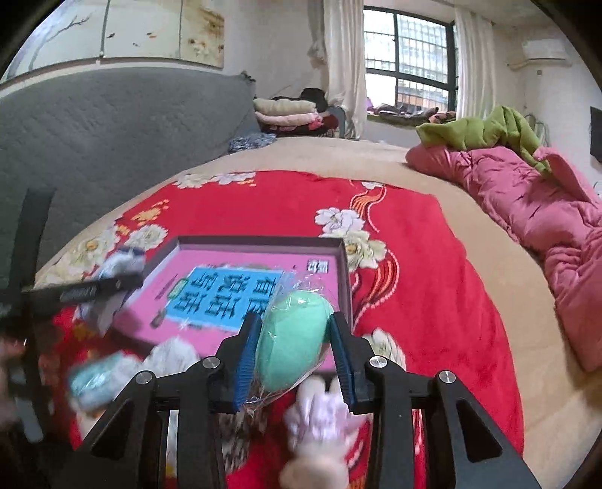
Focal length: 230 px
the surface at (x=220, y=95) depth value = 112.4 centimetres.
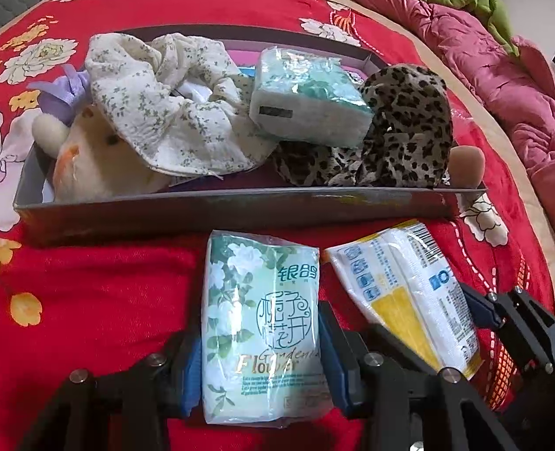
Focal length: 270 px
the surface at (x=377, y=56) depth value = 26.7 centimetres.
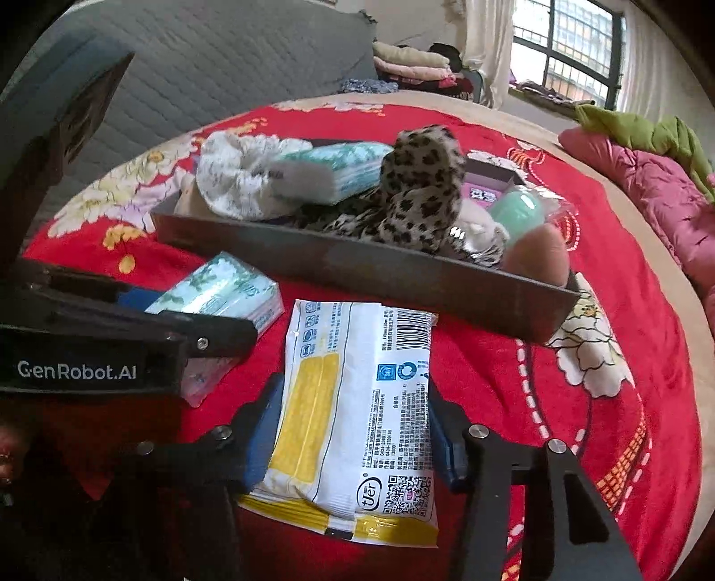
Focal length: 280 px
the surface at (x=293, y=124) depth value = 44.0 centimetres.
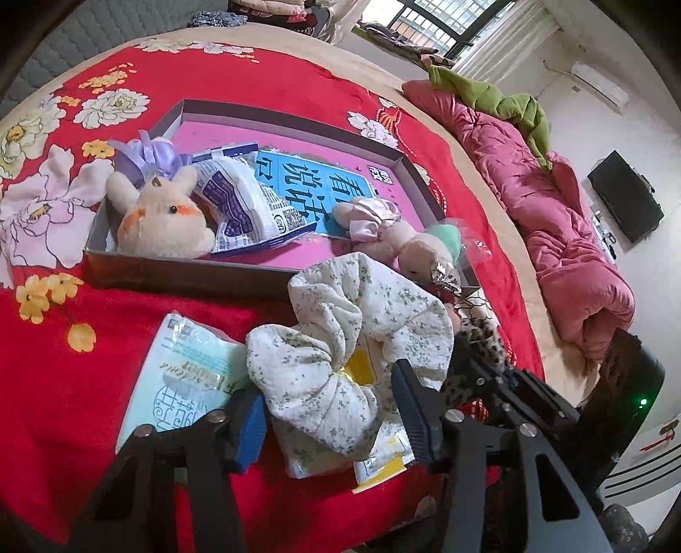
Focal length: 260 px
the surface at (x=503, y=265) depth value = 37.5 centimetres.
